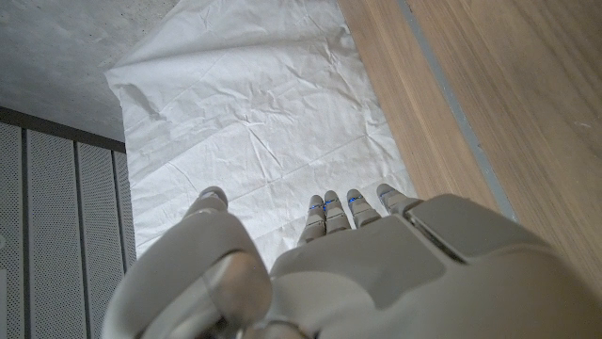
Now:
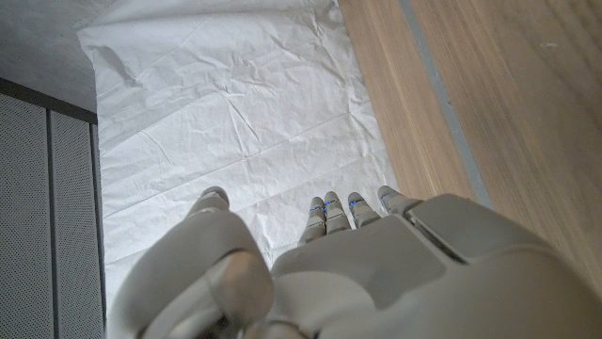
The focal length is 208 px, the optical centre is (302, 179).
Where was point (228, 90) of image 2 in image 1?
[248, 120]
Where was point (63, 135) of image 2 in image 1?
[89, 164]
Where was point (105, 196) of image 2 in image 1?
[137, 225]
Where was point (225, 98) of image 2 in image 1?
[246, 127]
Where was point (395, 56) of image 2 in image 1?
[416, 92]
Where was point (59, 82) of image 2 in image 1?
[85, 115]
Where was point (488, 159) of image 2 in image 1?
[523, 203]
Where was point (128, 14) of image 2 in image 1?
[150, 53]
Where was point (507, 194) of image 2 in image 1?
[545, 237]
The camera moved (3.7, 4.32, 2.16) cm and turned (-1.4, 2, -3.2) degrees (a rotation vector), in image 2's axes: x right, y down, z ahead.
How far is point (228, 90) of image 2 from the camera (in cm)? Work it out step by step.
In image 1: (248, 120)
Lens distortion: small, but non-square pixels can throw off triangulation
Depth ~ 58.3 cm
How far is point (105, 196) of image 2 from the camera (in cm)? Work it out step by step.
In image 1: (137, 225)
Lens distortion: small
With the camera's turn undone = (137, 225) rotated by (1.4, -2, 3.2) degrees = (123, 211)
Disparity in x = 123 - 105 = 18 px
Pixels from centre = 123 - 302 = -179 px
Depth = (focal length * move right - pixels from centre * move ahead) / disparity = (208 * 3.7 - (-179) * 2.16) / 18 = (769.6 - (-386.64)) / 18 = 1156.24 / 18 = 64.2 cm
